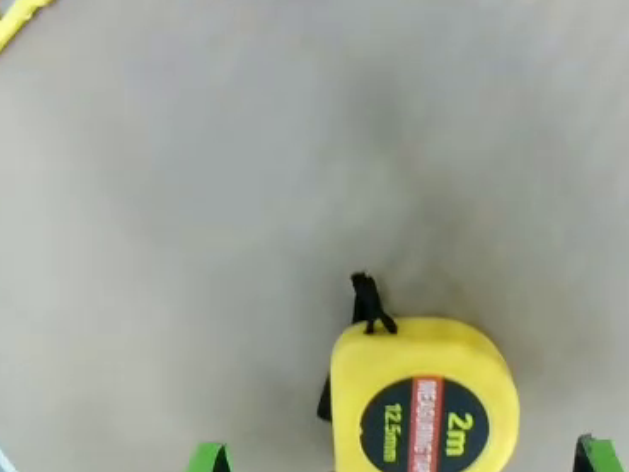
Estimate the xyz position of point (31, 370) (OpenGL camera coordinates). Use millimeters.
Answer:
(-110, -50, -219)

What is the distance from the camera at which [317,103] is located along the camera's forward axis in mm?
180

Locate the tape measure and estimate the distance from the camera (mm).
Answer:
[421, 409], 174 mm

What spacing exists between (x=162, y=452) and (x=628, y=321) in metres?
0.17

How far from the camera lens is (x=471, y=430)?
0.571 ft

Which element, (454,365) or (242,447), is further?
(242,447)

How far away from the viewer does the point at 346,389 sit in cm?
17.6

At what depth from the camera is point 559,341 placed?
18.6 cm

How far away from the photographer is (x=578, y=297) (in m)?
0.18

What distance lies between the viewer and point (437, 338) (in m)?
0.17

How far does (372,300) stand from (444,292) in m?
0.03

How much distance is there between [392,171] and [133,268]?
0.09m

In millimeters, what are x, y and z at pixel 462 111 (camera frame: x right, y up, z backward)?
(42, 36, -174)

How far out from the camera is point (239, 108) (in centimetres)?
18.4

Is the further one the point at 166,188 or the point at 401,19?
the point at 166,188

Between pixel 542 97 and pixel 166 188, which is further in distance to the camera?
pixel 166 188

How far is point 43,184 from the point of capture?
0.656 feet

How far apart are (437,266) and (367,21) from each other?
0.251ft
